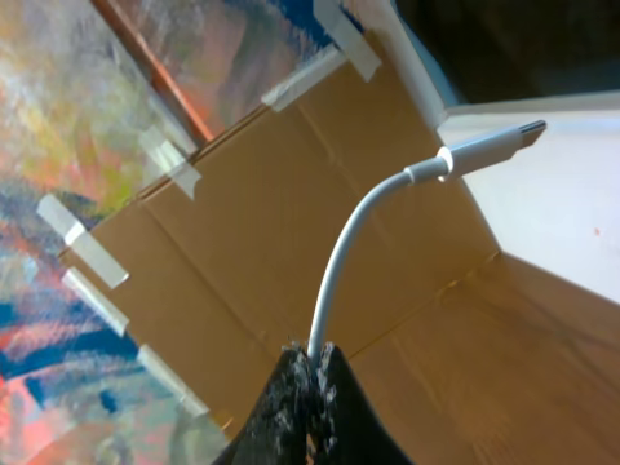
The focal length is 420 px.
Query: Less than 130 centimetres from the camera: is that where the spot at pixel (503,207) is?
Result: Yes
